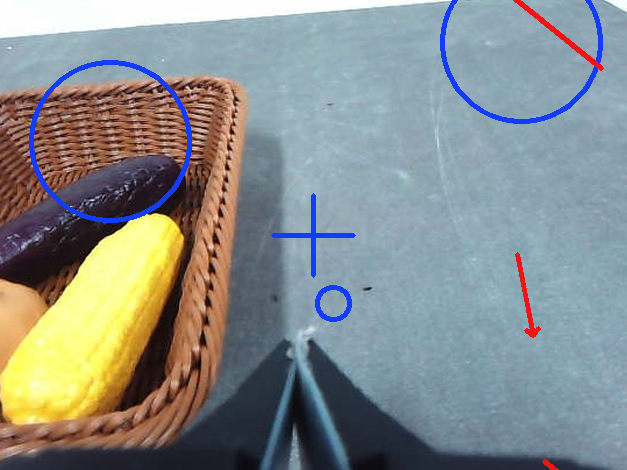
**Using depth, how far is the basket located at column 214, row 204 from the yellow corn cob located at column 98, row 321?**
7.9 cm.

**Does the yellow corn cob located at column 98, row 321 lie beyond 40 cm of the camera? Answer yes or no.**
No.

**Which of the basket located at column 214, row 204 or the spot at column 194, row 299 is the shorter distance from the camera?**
The spot at column 194, row 299.

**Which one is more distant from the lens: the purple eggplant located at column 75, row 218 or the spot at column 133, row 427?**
The purple eggplant located at column 75, row 218.

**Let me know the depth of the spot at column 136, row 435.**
15.9 cm.

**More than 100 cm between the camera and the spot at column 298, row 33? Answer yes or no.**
No.

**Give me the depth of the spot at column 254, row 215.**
35.6 cm.

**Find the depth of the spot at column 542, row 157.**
39.2 cm.

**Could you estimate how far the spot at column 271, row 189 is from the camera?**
38.0 cm.

